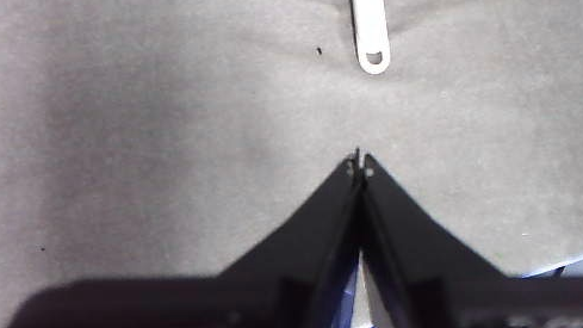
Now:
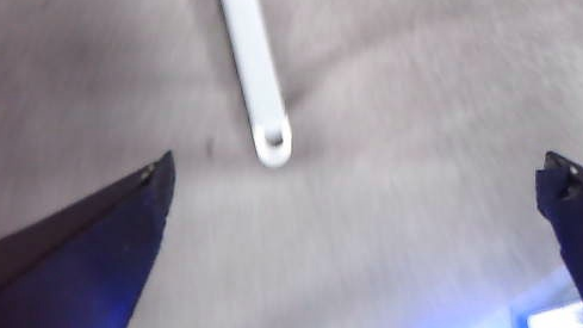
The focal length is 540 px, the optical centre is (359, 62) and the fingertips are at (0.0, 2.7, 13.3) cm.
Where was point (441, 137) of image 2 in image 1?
[521, 93]
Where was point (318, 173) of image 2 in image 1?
[408, 94]
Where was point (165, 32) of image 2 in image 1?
out of view
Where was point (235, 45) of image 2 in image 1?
out of view
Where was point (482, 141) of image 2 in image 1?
[559, 105]
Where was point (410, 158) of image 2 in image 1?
[491, 102]
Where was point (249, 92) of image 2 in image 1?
[360, 12]
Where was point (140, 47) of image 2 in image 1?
out of view
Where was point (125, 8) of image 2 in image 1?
out of view
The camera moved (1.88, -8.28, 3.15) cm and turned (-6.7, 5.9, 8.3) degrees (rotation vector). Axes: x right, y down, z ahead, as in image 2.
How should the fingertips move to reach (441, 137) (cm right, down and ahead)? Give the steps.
Match in image 1: (521, 93)
Lens distortion: small
With the camera's turn undone = (521, 93) rotated by (6.7, -5.9, -8.3) degrees = (461, 11)
Parallax in y = 11 - 137 = -126 px
Pixels from centre = 11 - 62 = -51 px
Depth = (focal length · move down - pixels from centre · move ahead) / parallax = (540 · (-8.28) - (-51) · 3.15) / (-126) = (-4471.2 - (-160.65)) / (-126) = -4310.55 / (-126) = 34.2 cm
Right of the camera = (x - centre x) · depth / focal length = (441 - 359) · 34.2 / 540 = 5.2 cm
Down from the camera = (y - centre y) · depth / focal length = (137 - 62) · 34.2 / 540 = 4.8 cm
Offset = (right, down, depth) - fingertips = (5.2, 4.8, 34.2) - (0.0, 2.7, 13.3) = (5.2, 2.1, 20.9) cm
Between the fingers? no
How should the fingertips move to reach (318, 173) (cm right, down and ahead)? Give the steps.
Match in image 1: (408, 94)
Lens distortion: small
With the camera's turn undone = (408, 94) rotated by (6.7, -5.9, -8.3) degrees = (352, 28)
Parallax in y = 28 - 173 = -145 px
Pixels from centre = 28 - 62 = -34 px
Depth = (focal length · move down - pixels from centre · move ahead) / parallax = (540 · (-8.28) - (-34) · 3.15) / (-145) = (-4471.2 - (-107.1)) / (-145) = -4364.1 / (-145) = 30.1 cm
Right of the camera = (x - centre x) · depth / focal length = (318 - 359) · 30.1 / 540 = -2.3 cm
Down from the camera = (y - centre y) · depth / focal length = (173 - 62) · 30.1 / 540 = 6.2 cm
Offset = (right, down, depth) - fingertips = (-2.3, 6.2, 30.1) - (0.0, 2.7, 13.3) = (-2.3, 3.5, 16.8) cm
Between the fingers? no
